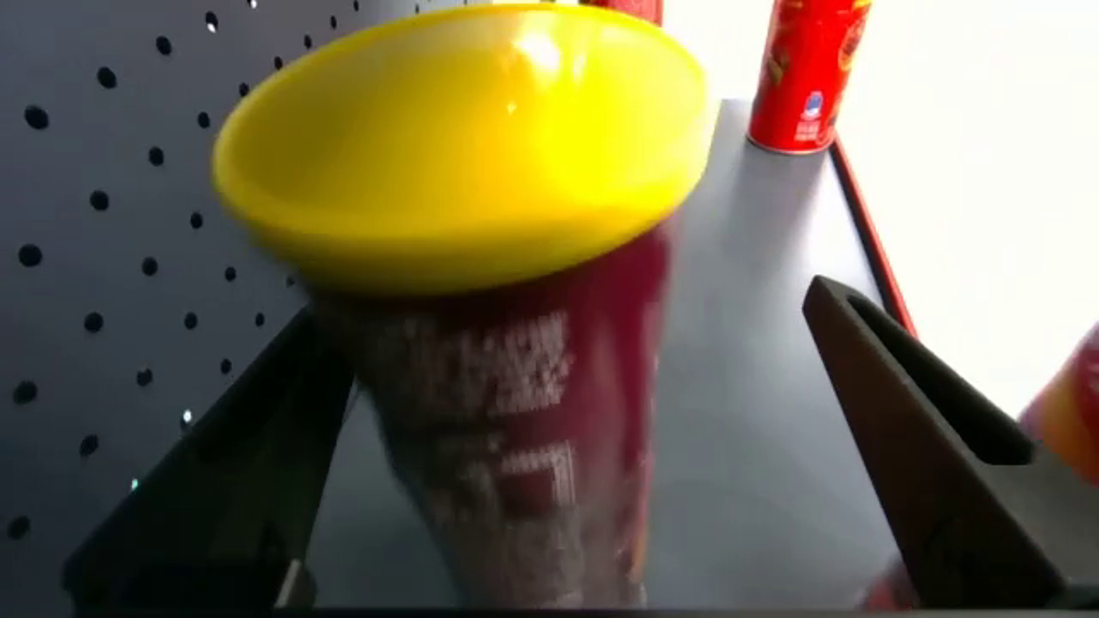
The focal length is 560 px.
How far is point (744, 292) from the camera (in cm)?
34.4
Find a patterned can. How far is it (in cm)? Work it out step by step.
Pixel: (814, 35)
Endpoints: (763, 63), (846, 80)
Span in the image = sqrt((846 - 763)^2 + (80 - 63)^2) = 85 px
Real span ≈ 6.1 cm
Depth = focal length * real span / span in the image = 560 * 6.1 / 85 = 40.2 cm
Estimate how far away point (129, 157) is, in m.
0.20
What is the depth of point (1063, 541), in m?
0.06
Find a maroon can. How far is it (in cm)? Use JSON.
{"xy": [505, 369], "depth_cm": 7.7}
